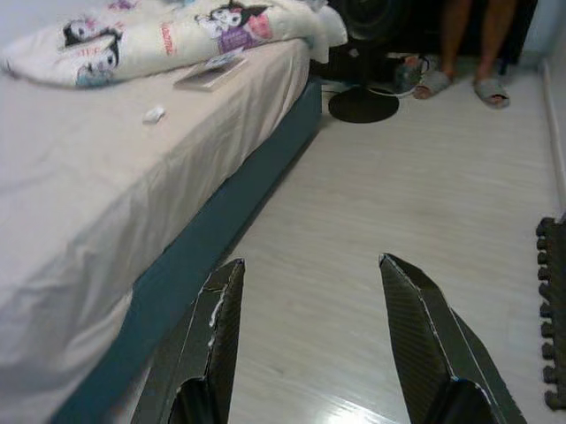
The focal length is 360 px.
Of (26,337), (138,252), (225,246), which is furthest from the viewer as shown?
(225,246)

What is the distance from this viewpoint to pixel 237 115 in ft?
3.156

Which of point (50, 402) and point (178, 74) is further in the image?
point (178, 74)

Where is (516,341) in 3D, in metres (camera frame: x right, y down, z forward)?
(0.522, 0.293, 0.820)

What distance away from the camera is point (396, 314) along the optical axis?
9.8 cm

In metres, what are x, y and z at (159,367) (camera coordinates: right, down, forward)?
(-0.025, 0.031, 0.071)

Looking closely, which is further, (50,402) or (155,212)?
(155,212)

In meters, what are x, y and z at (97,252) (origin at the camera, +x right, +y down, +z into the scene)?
(-0.349, 0.075, 0.671)

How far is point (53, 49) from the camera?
1197 mm

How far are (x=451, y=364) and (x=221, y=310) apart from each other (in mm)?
49

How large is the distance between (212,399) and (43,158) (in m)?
0.953

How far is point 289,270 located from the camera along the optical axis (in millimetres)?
1038

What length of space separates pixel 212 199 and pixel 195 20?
0.610 meters

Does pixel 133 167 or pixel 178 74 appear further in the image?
pixel 178 74

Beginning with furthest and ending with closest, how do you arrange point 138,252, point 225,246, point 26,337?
point 225,246
point 138,252
point 26,337

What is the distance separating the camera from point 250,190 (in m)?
1.111

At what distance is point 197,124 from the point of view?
2.861 feet

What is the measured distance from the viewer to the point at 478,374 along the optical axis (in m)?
0.069

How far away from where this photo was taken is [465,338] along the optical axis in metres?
0.077

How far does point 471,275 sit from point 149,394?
1036 millimetres

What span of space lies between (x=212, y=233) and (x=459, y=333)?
36.74 inches

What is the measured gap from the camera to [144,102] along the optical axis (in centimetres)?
98.1

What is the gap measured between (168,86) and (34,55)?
50.9 centimetres
